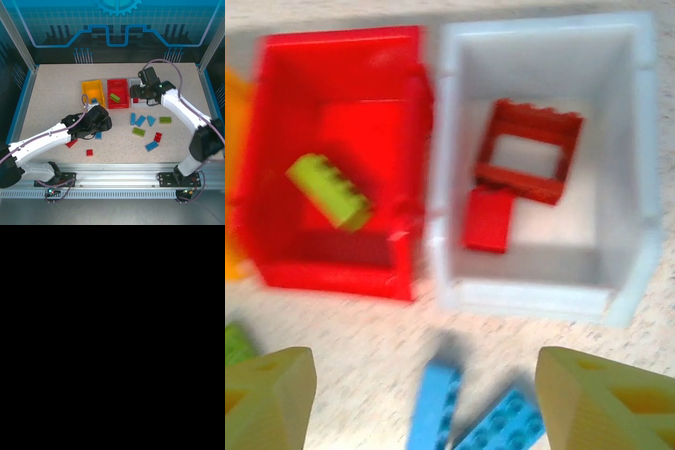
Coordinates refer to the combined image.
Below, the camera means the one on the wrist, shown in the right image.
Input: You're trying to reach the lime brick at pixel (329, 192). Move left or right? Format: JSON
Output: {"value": "left"}
